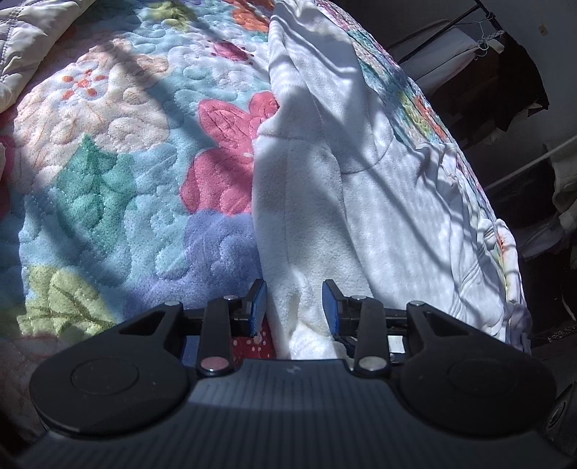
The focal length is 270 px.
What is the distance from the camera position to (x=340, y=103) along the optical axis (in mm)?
308

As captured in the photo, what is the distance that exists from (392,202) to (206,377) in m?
0.28

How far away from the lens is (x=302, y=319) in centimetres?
17.9

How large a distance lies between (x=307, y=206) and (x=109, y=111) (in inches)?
6.43

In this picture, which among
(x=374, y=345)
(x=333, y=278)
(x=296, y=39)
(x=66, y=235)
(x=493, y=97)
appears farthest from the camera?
(x=493, y=97)

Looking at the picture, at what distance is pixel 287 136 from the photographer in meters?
0.20

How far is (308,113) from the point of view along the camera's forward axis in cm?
21.2

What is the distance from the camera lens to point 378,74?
1.753ft

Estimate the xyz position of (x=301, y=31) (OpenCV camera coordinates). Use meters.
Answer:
(0.017, -0.315, 0.361)

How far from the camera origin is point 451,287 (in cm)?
31.0

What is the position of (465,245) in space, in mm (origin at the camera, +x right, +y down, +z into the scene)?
(297, 40, 390)

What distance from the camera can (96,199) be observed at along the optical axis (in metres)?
0.13

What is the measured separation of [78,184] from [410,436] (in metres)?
0.18

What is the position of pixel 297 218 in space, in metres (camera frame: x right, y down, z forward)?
(0.004, -0.003, 0.192)

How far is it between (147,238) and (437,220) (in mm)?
369

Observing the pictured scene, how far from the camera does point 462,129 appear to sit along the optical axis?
102.6cm

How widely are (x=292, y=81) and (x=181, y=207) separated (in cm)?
15.0

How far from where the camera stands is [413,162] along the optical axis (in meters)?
0.35

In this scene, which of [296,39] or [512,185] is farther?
[512,185]

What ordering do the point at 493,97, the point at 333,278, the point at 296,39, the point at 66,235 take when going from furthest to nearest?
1. the point at 493,97
2. the point at 296,39
3. the point at 333,278
4. the point at 66,235

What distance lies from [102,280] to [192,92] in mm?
166

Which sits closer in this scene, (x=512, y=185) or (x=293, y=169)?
(x=293, y=169)

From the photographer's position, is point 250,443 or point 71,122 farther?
point 71,122
